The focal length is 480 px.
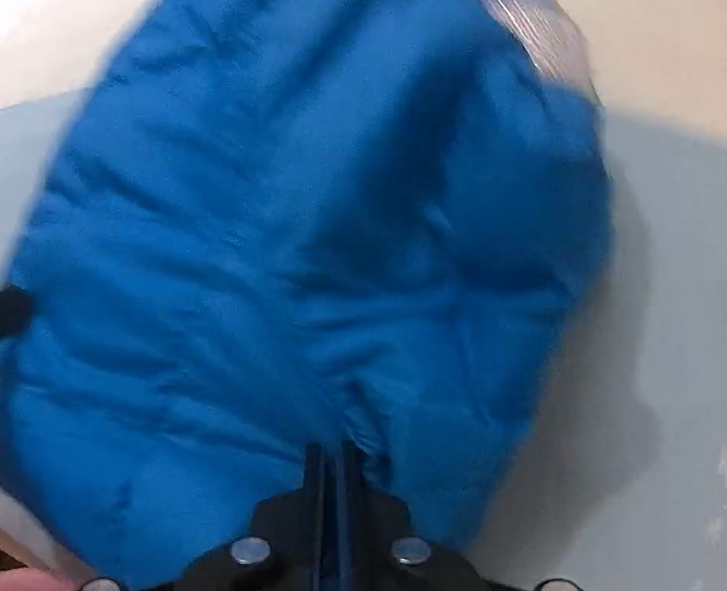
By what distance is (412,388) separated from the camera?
0.13 m

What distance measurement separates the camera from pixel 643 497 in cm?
17.0

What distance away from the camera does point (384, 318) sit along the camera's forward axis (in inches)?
5.57

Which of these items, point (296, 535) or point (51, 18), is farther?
point (51, 18)

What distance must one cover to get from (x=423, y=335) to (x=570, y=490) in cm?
10.8

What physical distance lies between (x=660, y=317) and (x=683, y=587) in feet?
0.42

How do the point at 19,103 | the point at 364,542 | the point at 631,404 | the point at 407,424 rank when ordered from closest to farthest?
1. the point at 364,542
2. the point at 407,424
3. the point at 631,404
4. the point at 19,103

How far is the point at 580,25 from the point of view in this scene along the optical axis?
0.25 metres

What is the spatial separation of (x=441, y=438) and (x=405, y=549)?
57 mm

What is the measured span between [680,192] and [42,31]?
0.63 metres

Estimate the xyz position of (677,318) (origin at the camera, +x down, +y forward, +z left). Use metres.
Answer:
(0.007, 0.190, -0.148)

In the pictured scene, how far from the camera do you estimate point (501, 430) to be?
0.13 meters

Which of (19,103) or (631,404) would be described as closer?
(631,404)

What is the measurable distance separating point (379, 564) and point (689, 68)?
32.4cm

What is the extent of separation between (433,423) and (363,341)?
31 millimetres

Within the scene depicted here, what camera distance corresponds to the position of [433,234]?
14.8 cm

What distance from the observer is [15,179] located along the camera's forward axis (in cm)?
32.6

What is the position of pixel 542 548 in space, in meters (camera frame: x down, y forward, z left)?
(0.106, 0.174, -0.079)

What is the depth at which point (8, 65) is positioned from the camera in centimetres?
40.2

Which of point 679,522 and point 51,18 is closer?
point 679,522

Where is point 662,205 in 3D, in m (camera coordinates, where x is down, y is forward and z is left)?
(-0.050, 0.208, -0.153)

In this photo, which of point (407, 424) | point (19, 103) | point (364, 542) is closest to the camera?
point (364, 542)

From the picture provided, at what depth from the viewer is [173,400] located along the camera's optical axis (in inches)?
5.76
